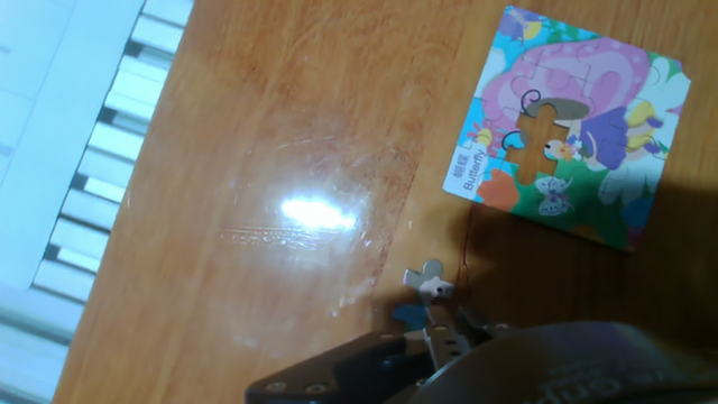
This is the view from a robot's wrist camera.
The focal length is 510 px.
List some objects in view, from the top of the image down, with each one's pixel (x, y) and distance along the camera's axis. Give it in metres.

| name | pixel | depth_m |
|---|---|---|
| butterfly jigsaw puzzle | [619, 104] | 0.308 |
| white keyboard | [64, 178] | 0.319 |

